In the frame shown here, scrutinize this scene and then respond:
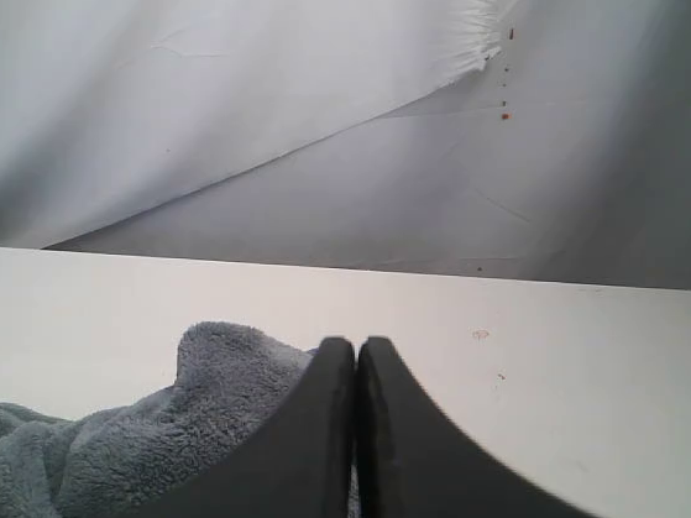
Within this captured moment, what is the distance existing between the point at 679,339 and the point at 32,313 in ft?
2.061

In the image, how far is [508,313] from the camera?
2.047 feet

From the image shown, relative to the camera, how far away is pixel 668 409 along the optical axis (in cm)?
48.5

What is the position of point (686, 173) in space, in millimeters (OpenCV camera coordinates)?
(467, -117, 838)

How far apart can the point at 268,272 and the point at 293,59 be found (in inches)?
12.58

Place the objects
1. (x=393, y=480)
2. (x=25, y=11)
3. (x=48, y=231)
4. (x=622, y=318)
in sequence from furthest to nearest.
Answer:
1. (x=48, y=231)
2. (x=25, y=11)
3. (x=622, y=318)
4. (x=393, y=480)

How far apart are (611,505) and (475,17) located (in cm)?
59.9

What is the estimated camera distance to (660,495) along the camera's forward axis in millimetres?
404

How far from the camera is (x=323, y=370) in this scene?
101 mm

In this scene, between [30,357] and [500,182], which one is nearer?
[30,357]

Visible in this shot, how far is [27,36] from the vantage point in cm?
86.5

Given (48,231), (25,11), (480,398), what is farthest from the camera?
(48,231)

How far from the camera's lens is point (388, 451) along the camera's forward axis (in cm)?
7.6

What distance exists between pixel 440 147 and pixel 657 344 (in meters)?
0.419

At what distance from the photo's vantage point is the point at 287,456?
0.241 feet

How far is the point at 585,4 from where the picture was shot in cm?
74.8

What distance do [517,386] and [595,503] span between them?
0.410 ft

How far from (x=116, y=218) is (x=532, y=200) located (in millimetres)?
664

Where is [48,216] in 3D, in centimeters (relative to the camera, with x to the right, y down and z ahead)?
(-49.6, -7.1, 102.7)

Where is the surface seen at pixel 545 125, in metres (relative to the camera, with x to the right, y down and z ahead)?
(0.276, -0.184, 0.837)

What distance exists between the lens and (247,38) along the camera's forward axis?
831 millimetres

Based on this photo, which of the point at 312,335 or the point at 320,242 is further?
the point at 320,242

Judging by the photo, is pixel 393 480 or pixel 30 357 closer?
pixel 393 480
